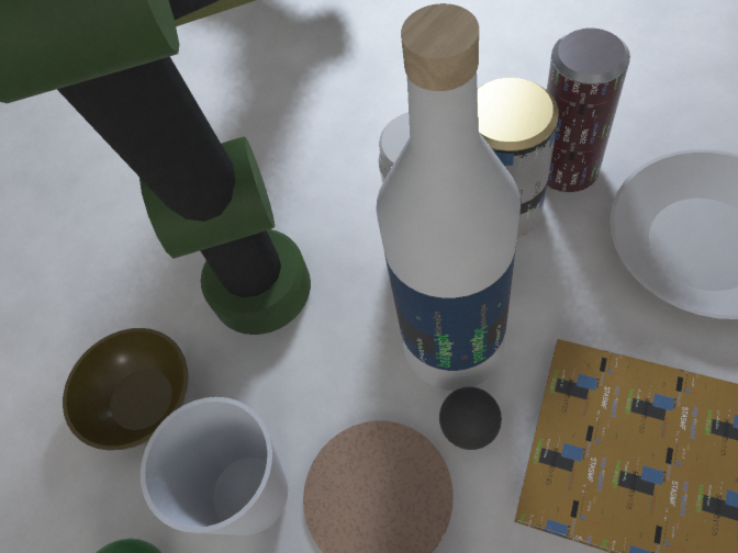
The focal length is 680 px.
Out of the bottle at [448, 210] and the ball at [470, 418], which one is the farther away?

The ball

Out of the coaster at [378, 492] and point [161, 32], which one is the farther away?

The coaster at [378, 492]

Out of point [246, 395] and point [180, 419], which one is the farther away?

Point [246, 395]

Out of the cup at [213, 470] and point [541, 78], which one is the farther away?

Point [541, 78]

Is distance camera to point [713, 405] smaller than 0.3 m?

No

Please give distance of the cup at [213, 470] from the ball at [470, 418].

0.184 m

